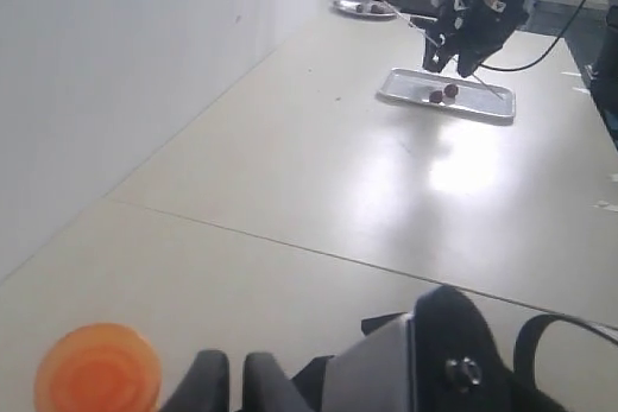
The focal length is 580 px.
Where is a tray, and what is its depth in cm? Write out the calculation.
Location: (479, 101)
Edges: (385, 80), (514, 107)
Size in pixels = √((514 - 385)² + (107 - 80)²) = 132 px
True size ≈ 24.4 cm
Depth = focal length × true size / size in pixels = 580 × 24.4 / 132 = 107.2 cm
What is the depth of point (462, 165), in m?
0.883
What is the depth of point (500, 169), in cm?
88.4
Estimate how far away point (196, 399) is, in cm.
9.0
